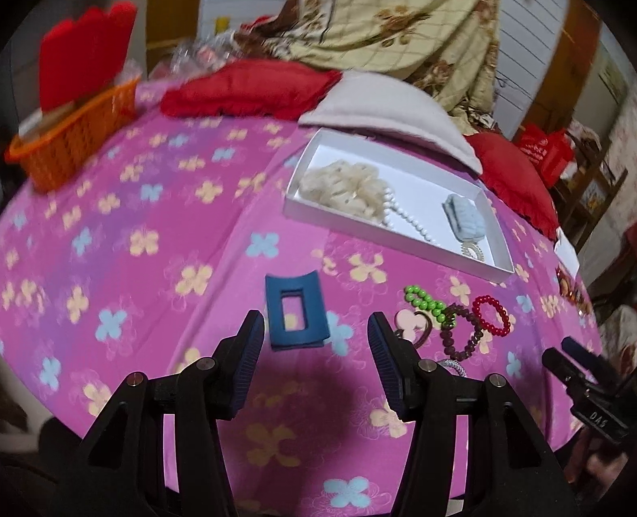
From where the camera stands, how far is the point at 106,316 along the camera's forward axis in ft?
0.57

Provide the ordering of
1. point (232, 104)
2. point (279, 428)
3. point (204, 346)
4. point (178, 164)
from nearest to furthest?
point (279, 428)
point (204, 346)
point (178, 164)
point (232, 104)

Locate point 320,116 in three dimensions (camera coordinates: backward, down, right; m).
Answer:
(-0.436, -0.282, 0.004)

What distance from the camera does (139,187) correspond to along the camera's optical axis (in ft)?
0.92

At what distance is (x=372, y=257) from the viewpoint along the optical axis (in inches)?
11.12

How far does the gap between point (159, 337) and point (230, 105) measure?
1.532 ft

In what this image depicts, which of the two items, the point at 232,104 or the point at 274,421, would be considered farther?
the point at 232,104

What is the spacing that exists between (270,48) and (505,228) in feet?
3.02

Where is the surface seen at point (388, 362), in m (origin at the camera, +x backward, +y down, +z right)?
(-0.085, 0.039, 0.026)

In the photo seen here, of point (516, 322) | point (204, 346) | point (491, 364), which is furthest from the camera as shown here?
point (516, 322)

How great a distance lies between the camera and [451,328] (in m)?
0.24

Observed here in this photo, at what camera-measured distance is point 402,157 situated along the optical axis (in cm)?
40.2

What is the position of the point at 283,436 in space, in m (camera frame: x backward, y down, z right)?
(-0.158, 0.140, -0.027)

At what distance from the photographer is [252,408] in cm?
16.7

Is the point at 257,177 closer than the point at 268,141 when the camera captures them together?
Yes

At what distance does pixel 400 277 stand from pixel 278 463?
22.6 cm

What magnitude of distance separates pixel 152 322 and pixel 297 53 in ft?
2.97

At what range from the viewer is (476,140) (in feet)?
1.85

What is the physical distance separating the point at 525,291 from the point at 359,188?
33.0 cm

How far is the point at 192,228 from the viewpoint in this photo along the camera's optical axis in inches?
10.15

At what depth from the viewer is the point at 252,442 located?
0.15m

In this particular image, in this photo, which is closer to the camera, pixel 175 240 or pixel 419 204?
pixel 175 240

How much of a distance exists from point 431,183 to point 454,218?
0.11 meters
